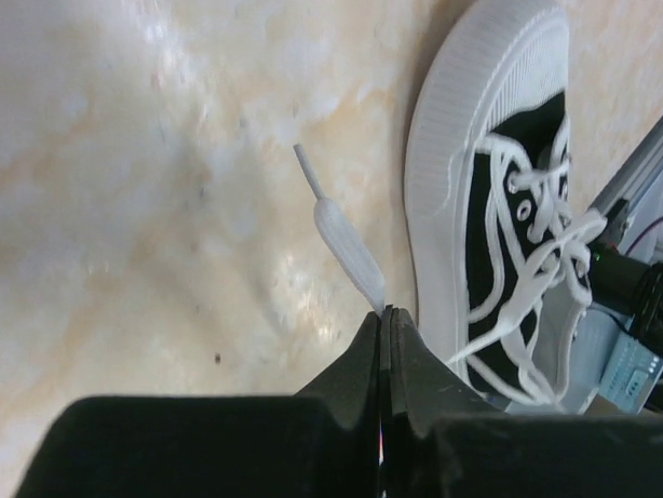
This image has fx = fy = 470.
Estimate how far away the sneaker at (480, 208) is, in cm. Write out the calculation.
Physical size ≈ 8.5 cm
Edge pixels: (407, 216), (567, 199)
Apparent size = √((567 - 407)² + (216 - 199)²) = 161 px
Distance = focal length · physical size / apparent size = 470 · 8.5 / 161 = 24.8 cm
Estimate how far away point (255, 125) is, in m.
0.17
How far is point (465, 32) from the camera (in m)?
0.20
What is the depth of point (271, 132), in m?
0.17
